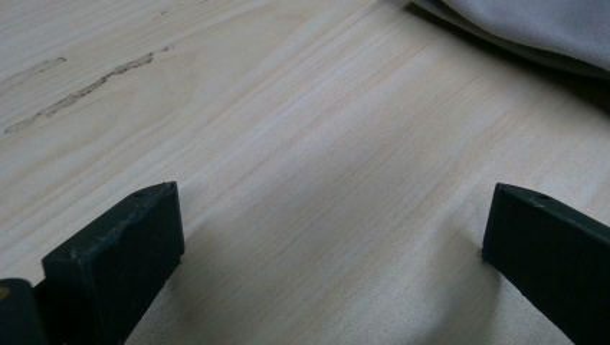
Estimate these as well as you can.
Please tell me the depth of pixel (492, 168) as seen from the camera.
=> 11.3 cm
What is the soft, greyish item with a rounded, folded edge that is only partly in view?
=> A piece of grey cloth.
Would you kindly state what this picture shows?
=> The picture shows the two dark fingers of an open gripper above a light wooden surface, with some grey fabric at the upper right edge.
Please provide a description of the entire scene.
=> The scene shows a pale wooden surface with visible grain and a dark, irregular mark towards the upper left. Two black gripper fingers extend into view from the lower left and lower right, with nothing held between them. A folded piece of grey fabric lies in the upper right corner.
